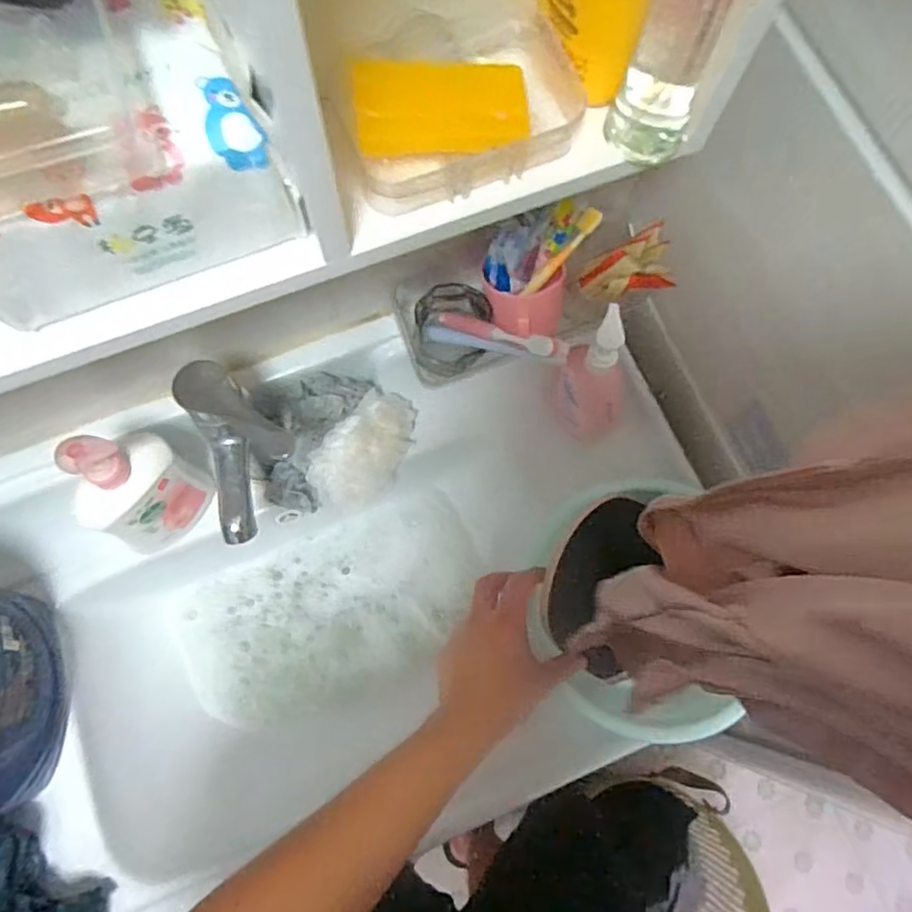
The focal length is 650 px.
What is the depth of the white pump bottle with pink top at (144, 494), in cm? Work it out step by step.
Edges: (74, 495), (214, 495)
Physical span ≈ 12.3 cm
Apparent span = 214 - 74 = 140 px
Distance from the camera = focal length * physical span / apparent span = 650 * 12.3 / 140 = 57.1 cm
